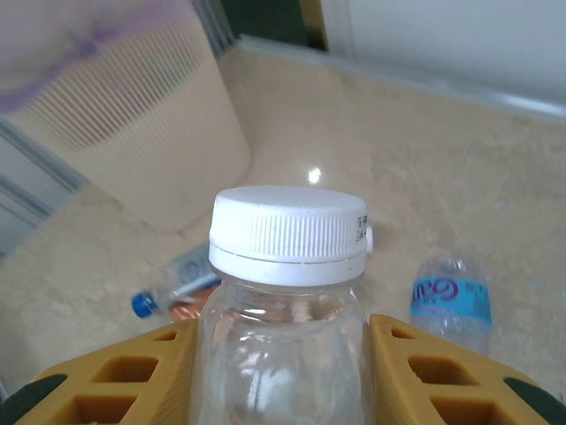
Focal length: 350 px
Operator: Quick check: how far is the blue-labelled bottle at [451, 302] from the white cap at [289, 233]? Give it in cm. Round it.
Robot: They're about 31 cm apart.
Operator: So how far away from us is the bin at [133, 124] in this picture? Give it in cm. Round it.
Robot: 37 cm.
Operator: From where this photo was taken, how far away is the blue-labelled bottle at [451, 302]? Give it in cm. Round it.
Robot: 33 cm.
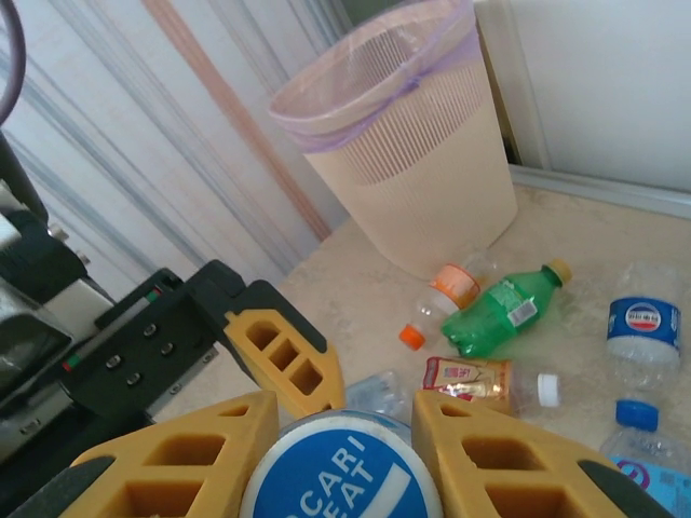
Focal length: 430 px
Operator: Quick check: how far is point [609, 353] from point [162, 274]? Give it in cm. Round it.
Robot: They're about 40 cm apart.
Operator: So how far away from us is the beige bin at [421, 194] in this picture? Give it in cm. Round it.
Robot: 52 cm.
Operator: From where this photo was taken, how far away is point [242, 113]? Give it in cm. Round it.
Robot: 75 cm.
